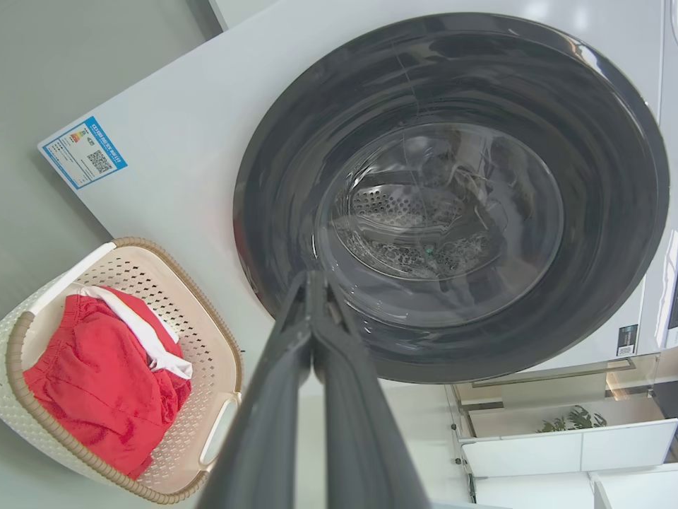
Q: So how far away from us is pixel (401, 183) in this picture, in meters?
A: 0.423 m
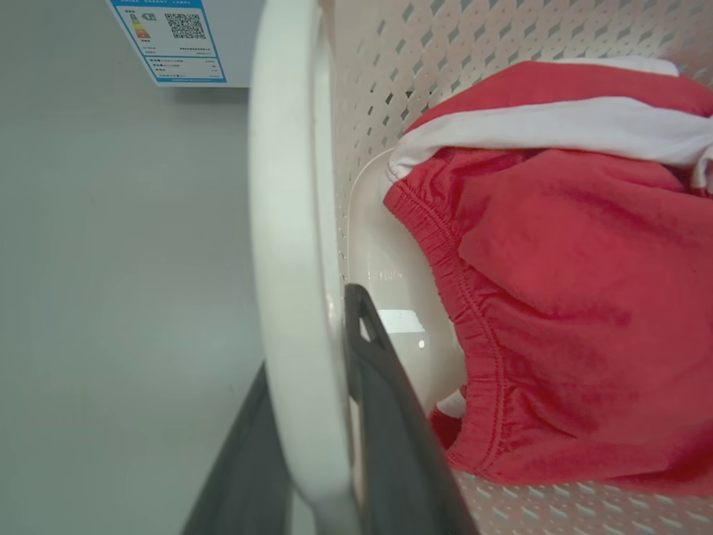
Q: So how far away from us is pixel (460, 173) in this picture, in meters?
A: 0.159 m
